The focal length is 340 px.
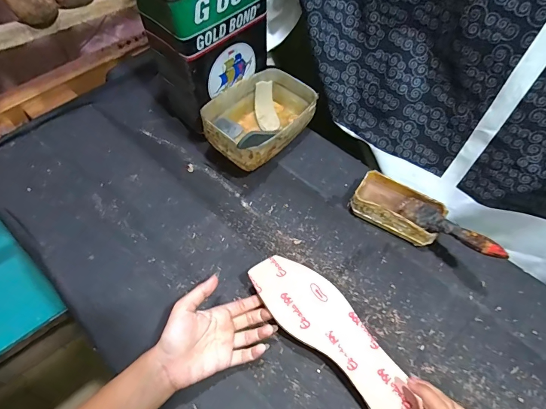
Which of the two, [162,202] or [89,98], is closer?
[162,202]

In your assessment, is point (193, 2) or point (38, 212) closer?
point (193, 2)

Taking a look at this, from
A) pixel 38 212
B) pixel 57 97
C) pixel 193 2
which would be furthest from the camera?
pixel 57 97

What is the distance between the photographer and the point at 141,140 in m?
0.627

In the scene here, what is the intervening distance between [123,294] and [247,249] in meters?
0.173

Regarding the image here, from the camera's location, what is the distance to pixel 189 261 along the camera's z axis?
0.475 meters

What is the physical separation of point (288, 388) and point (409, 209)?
0.954 ft

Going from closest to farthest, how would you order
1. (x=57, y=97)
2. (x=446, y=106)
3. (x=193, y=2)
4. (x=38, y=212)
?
1. (x=193, y=2)
2. (x=38, y=212)
3. (x=446, y=106)
4. (x=57, y=97)

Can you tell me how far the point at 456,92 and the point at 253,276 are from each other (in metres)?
0.430

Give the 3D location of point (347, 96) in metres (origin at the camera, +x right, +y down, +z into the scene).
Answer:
(0.141, -0.207, 0.657)

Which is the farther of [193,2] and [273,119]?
[273,119]

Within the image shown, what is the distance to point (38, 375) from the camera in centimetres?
111.2

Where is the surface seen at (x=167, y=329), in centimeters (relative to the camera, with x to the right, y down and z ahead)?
(-10.9, 13.0, 35.6)

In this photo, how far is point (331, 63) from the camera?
0.626 meters

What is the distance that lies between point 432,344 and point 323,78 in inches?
18.49

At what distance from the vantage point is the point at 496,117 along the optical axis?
509mm

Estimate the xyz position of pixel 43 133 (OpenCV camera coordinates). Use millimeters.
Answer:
(-389, -121, 585)

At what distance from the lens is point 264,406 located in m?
0.382

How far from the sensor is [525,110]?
477 mm

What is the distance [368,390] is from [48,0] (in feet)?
2.038

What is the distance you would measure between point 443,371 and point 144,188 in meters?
0.491

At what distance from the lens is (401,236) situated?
499mm

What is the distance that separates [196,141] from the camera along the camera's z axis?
0.637m
